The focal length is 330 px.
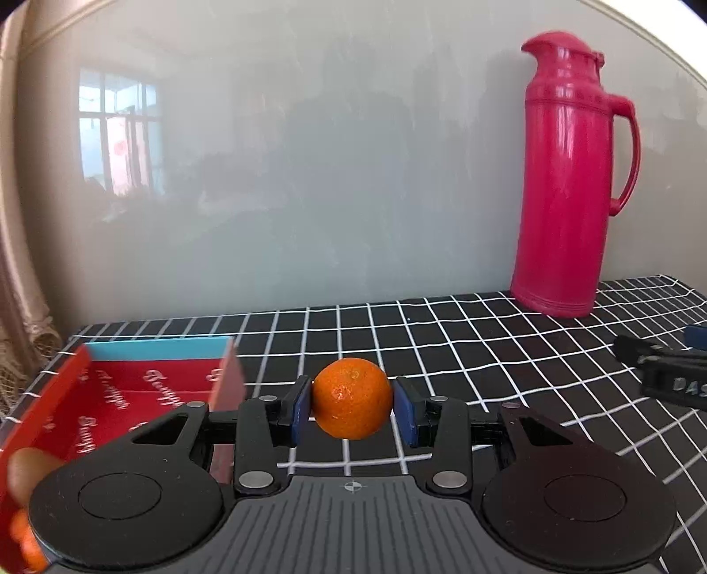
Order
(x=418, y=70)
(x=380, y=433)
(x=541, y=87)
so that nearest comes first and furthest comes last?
1. (x=380, y=433)
2. (x=541, y=87)
3. (x=418, y=70)

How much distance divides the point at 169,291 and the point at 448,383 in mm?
398

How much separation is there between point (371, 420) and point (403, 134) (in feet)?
1.206

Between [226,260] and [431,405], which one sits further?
[226,260]

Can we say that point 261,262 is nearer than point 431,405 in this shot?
No

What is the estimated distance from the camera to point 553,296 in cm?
37.2

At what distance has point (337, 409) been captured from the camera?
0.407 ft

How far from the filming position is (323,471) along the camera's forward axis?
0.672 feet

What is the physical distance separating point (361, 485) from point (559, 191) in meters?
0.402

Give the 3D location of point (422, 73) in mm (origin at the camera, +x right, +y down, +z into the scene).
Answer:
(88, -298, 342)

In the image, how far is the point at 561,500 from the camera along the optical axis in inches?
1.85

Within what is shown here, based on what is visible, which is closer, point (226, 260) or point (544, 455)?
point (544, 455)

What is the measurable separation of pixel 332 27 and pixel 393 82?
0.111 meters

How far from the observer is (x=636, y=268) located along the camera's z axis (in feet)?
1.602

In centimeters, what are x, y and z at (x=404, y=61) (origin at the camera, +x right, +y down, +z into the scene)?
(6.5, -31.1, 33.4)

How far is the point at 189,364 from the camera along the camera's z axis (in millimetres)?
261

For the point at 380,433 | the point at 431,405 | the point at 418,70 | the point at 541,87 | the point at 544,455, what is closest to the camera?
the point at 544,455

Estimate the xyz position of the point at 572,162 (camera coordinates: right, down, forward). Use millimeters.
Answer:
(258, -170, 301)

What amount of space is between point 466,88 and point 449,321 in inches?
12.23

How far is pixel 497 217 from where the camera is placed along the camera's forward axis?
1.412 ft

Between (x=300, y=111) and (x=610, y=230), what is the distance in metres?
0.544

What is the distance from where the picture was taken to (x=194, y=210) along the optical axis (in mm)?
392

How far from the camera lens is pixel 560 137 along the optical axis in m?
0.297
